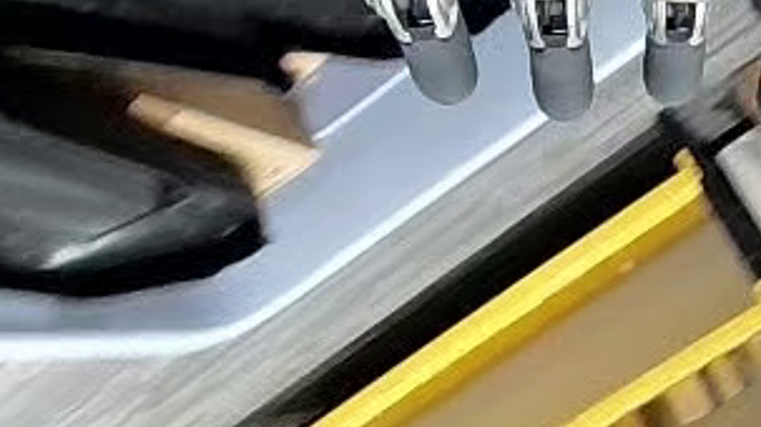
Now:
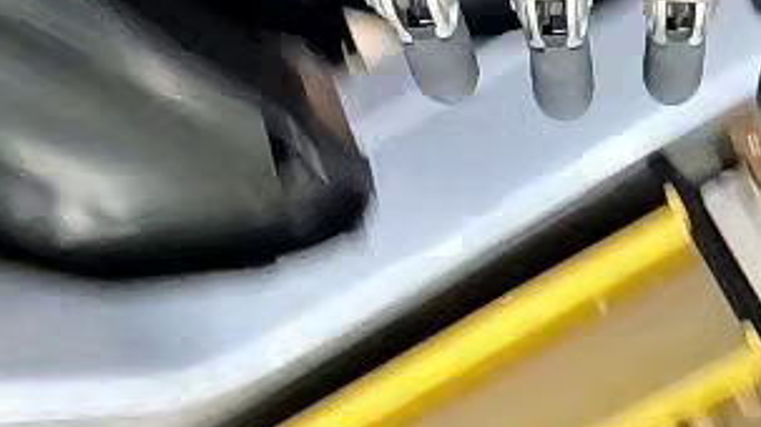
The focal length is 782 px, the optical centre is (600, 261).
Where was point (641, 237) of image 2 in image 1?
[660, 200]
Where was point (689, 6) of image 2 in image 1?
on the gripper
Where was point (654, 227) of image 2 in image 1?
[671, 191]
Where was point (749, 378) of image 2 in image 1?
out of view
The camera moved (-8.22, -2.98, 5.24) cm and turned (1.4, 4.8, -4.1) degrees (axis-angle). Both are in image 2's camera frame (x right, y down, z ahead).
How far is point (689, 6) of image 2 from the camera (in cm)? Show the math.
Same point in image 1: it moves with the camera, so can't triangulate
Estimated depth ≈ 15.9 cm
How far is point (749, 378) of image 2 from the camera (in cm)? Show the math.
Same point in image 1: out of view, so can't triangulate
Estimated depth ≈ 123.9 cm
